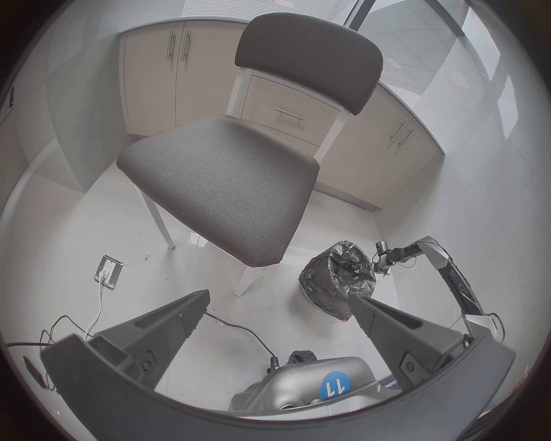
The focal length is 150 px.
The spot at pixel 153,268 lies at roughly 46.6 cm from the camera.
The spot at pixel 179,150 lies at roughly 23.0 cm from the camera.
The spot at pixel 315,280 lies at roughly 47.3 cm from the camera.
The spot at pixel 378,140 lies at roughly 67.5 cm from the camera.
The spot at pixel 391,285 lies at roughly 83.0 cm from the camera.
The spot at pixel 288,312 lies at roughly 56.1 cm from the camera.
